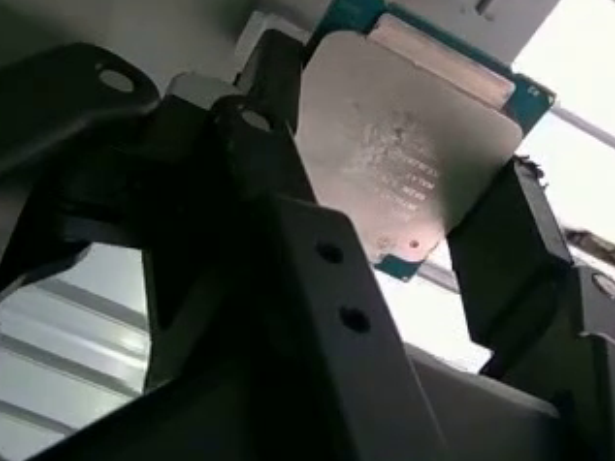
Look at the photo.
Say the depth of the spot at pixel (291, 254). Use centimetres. The spot at pixel (291, 254) sits about 8.2 centimetres away.
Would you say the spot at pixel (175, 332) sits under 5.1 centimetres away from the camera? No.
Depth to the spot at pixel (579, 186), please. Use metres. Estimated at 0.259 metres.
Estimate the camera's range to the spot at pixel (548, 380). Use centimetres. The depth is 10.4 centimetres.
